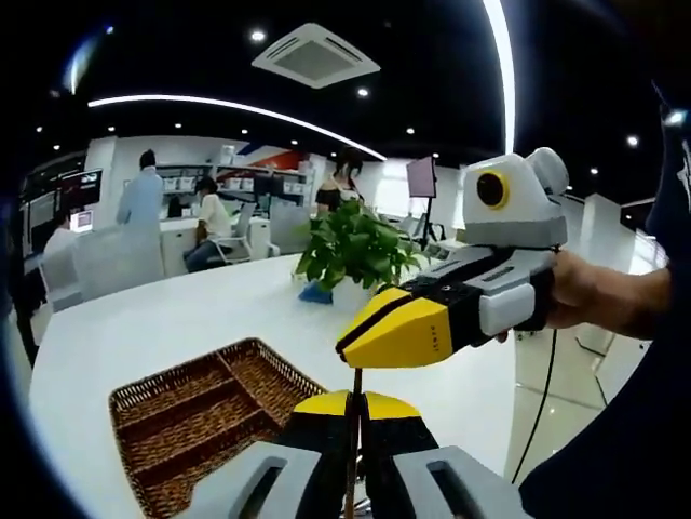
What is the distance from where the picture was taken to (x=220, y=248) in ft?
6.185

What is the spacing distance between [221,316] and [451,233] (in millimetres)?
4777

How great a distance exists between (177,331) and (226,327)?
14.4 centimetres

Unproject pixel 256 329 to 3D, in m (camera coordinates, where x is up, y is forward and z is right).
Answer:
(-0.132, 0.544, -0.265)

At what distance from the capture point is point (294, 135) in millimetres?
4577

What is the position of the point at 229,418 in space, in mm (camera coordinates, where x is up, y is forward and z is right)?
(-224, 271, -205)

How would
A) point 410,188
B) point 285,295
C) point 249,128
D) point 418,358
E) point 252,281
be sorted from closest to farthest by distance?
point 418,358 < point 285,295 < point 252,281 < point 410,188 < point 249,128

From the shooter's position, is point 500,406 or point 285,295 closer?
point 500,406

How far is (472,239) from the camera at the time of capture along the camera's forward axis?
0.160 metres

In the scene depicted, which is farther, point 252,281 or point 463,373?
point 252,281

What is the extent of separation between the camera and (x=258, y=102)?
2703 millimetres

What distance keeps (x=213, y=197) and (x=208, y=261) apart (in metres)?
0.666

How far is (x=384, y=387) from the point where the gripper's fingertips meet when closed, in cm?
34.1

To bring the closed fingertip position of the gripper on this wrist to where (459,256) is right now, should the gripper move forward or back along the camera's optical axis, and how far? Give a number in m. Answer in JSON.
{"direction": "forward", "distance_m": 0.031}

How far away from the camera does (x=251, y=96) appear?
251.8 cm

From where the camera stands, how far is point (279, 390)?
360 mm

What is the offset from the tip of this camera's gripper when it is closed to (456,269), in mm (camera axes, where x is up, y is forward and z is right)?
(56, 11, 65)

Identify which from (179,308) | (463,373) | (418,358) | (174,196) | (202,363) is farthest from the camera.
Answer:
(174,196)

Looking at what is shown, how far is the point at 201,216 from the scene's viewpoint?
183.8 cm

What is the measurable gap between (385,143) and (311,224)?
5.040 m

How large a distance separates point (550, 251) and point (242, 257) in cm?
239.1

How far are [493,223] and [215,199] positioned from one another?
96.75 inches

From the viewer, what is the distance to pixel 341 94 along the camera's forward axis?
2809mm

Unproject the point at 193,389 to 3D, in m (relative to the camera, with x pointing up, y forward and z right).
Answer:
(-0.202, 0.299, -0.300)

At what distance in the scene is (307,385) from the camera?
35.3cm

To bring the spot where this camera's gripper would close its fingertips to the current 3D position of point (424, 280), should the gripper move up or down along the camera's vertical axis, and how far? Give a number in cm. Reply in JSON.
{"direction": "up", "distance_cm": 4.9}

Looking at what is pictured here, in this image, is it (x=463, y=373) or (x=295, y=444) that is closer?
(x=295, y=444)
